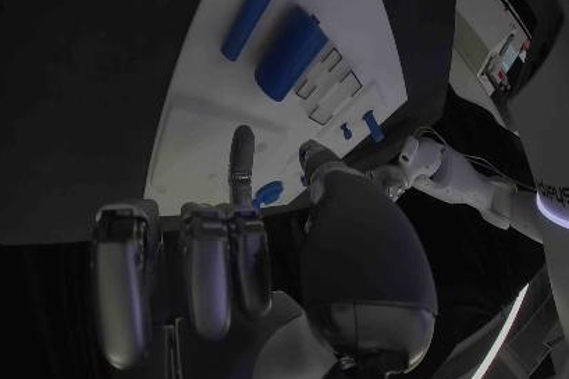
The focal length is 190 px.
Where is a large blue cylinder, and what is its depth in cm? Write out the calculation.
Position in the image: (302, 38)
Endpoints: (265, 92), (315, 17)
Span in pixels = sqrt((315 - 265)^2 + (92 - 17)^2) = 90 px
Real span: about 6.2 cm
Distance = focal length * real span / span in pixels = 190 * 6.2 / 90 = 13.1 cm
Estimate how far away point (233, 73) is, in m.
0.152
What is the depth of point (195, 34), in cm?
11.3
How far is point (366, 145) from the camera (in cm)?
42.5
